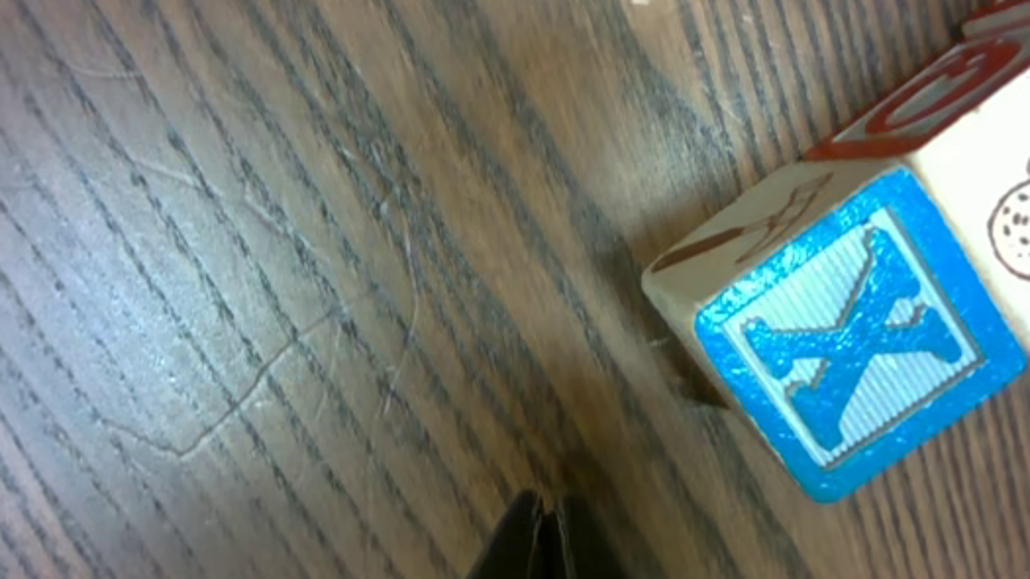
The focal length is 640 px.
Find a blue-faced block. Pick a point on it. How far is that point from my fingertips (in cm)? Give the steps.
Where the fingertips would meet: at (544, 528), depth ≈ 9.5 cm
Blue-faced block: at (858, 342), depth ≈ 7.2 cm
Ahead = object depth - fingertip depth = 7.2 - 9.5 = -2.3 cm
Right of the fingertips ≈ 3.6 cm
Down from the fingertips ≈ -2.9 cm
Distance = sqrt(ahead^2 + right^2 + down^2) = sqrt((-2.3)^2 + 3.6^2 + (-2.9)^2) = 5.2 cm
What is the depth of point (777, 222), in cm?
7.7
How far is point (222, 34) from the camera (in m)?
0.09
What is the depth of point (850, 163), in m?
0.08
